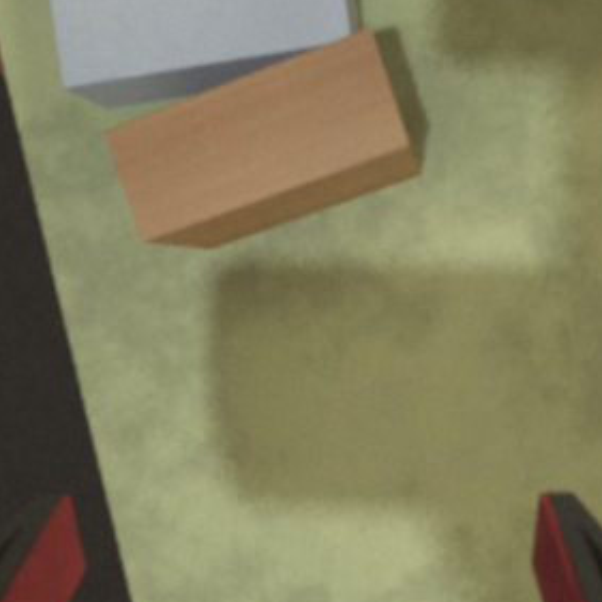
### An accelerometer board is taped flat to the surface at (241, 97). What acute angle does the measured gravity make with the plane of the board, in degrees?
90

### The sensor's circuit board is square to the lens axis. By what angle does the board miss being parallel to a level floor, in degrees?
13

